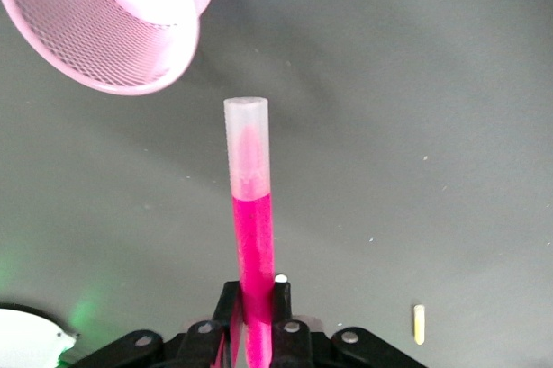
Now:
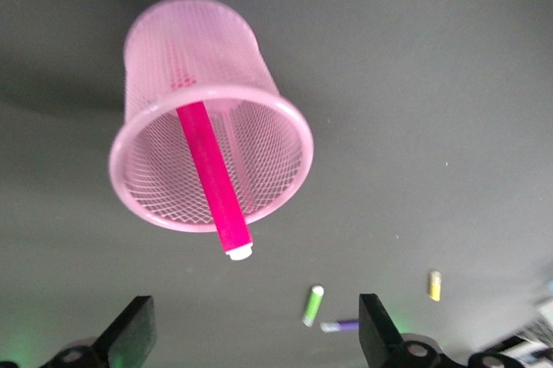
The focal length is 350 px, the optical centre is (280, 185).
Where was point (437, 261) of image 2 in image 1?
[420, 290]
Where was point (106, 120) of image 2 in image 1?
hidden
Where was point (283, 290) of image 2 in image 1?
hidden
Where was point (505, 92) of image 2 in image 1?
[491, 81]
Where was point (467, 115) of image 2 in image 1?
[447, 100]
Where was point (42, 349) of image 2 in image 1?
[7, 253]
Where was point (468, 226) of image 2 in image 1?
[457, 253]
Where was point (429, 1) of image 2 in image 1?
out of view
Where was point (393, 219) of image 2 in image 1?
[365, 214]
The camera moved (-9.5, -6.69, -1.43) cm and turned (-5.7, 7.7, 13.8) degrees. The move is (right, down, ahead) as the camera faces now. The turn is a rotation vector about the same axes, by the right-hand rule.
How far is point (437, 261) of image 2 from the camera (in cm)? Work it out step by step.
Same point in image 1: (420, 290)
Lens distortion: small
With the camera's turn undone = (420, 290) rotated by (5.7, -7.7, -13.8) degrees = (381, 221)
Parallax in x = 381 - 437 = -56 px
Pixels from centre = 381 - 280 = 101 px
Depth = (focal length * move right - pixels from centre * move ahead) / parallax = (350 * (-9.5) - 101 * (-1.43)) / (-56) = (-3325 - (-144.43)) / (-56) = -3180.57 / (-56) = 56.8 cm
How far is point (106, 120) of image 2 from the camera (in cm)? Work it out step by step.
Same point in image 1: hidden, so can't triangulate
Depth ≈ 22.5 cm
